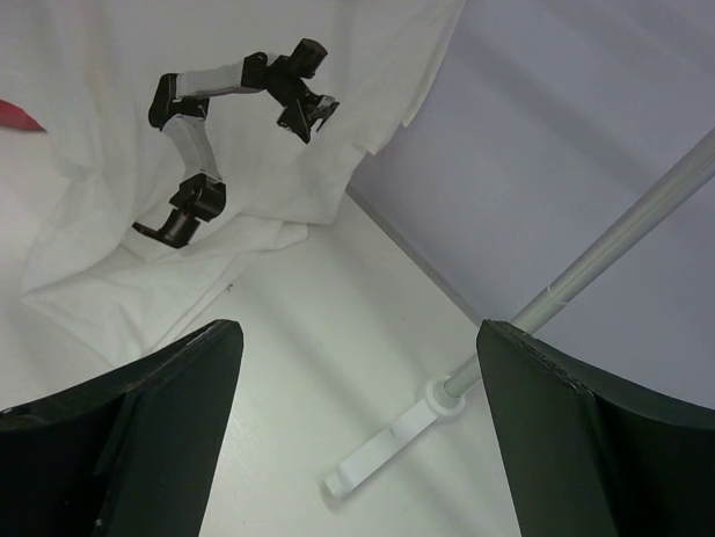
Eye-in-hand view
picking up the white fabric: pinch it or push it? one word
Pinch
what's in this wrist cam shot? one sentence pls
Two black gripper fingers are over a white surface, with a small black and grey robot arm in front of draped white cloth at upper left and a pale metal pole on a white foot at right.
The spot at column 423, row 502 — depth? Use cm.
51.2cm
Depth reading at the point at column 119, row 129? Use cm.
43.5cm
The spot at column 183, row 208 or the spot at column 246, row 501, farther from camera?
The spot at column 183, row 208
does the spot at column 195, row 425 sit further than 20cm away from the lens
No
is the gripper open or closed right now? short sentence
The gripper is open, with nothing between its fingers.
